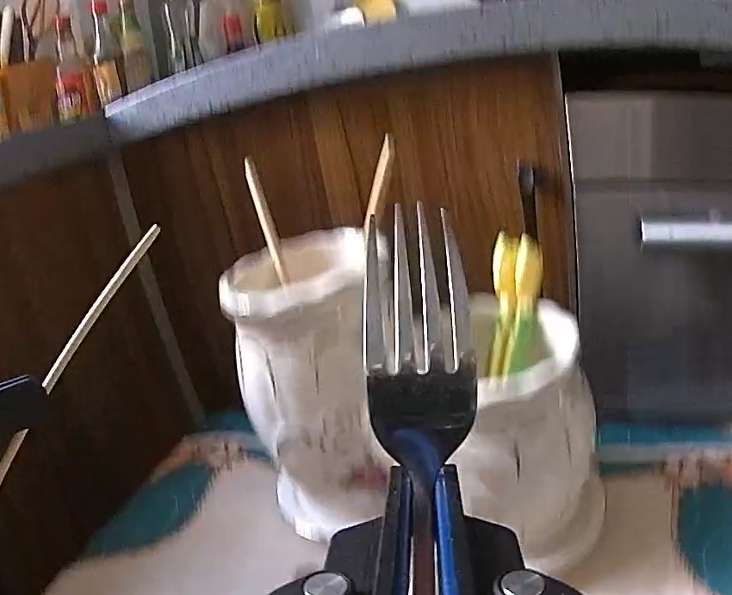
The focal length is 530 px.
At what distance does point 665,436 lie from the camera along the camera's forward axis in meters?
0.29

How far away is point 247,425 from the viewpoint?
0.40 metres

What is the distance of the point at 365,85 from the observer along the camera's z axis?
0.44 m

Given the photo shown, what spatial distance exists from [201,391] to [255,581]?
0.43m

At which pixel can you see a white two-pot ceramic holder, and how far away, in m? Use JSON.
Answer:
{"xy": [330, 394], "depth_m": 0.227}

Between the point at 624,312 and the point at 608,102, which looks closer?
the point at 608,102

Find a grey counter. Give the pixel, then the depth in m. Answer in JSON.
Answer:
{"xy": [511, 37], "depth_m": 0.359}

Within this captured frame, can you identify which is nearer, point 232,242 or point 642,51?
point 642,51

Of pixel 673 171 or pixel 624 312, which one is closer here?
pixel 673 171

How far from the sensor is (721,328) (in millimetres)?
409

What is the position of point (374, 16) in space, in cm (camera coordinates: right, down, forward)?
(0.4, -54.0, 91.7)

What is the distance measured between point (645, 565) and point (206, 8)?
1090 mm

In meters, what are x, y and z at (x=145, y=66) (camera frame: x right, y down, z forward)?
(-0.417, -0.439, 0.871)

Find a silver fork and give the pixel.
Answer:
[420, 325]

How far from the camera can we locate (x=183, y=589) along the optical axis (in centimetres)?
26.2

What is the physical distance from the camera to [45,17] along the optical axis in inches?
30.20

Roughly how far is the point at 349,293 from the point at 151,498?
0.24 metres

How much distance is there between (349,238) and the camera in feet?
0.91

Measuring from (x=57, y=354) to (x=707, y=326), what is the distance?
63.6 cm

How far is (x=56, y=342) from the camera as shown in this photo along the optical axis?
481 millimetres
